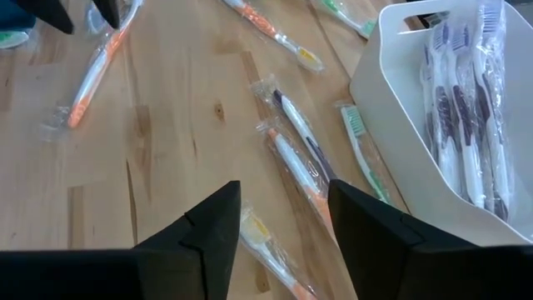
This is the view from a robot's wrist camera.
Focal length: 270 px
Tell me whether the white bin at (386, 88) is above or below the gripper axis in the wrist view, and how far. Report lengths in centimeters.
Answer: up 2.4
what in-plane offset gets the end effector aligned with the toothbrush at (310, 61) in the wrist cam view
Report lengths in centimeters.
Answer: right 3.6, up 4.1
left or right of the gripper, the white bin?
Answer: right
How much does the wrist need to advance for the fingertips to be even with the white bin, in centimeters? Number only.
Answer: 12.3
